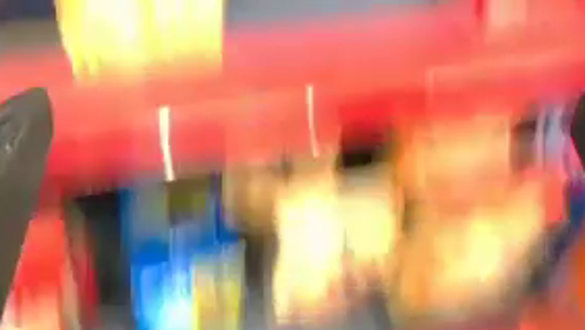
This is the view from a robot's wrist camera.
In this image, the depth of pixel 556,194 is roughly 65.6 cm.
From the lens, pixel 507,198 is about 64.2 cm away.
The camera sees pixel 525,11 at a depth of 35.0 cm.
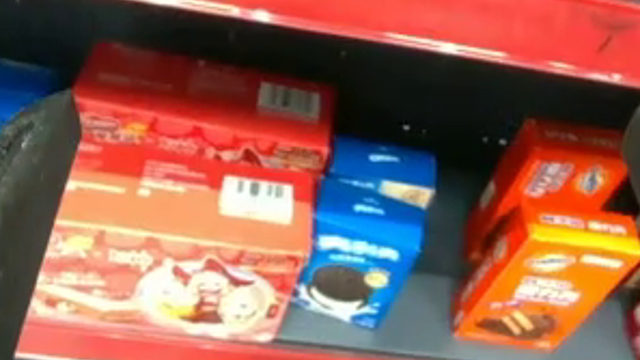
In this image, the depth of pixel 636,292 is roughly 77.5 cm.
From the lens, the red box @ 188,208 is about 59.4 cm away.
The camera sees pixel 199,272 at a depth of 59.6 cm.
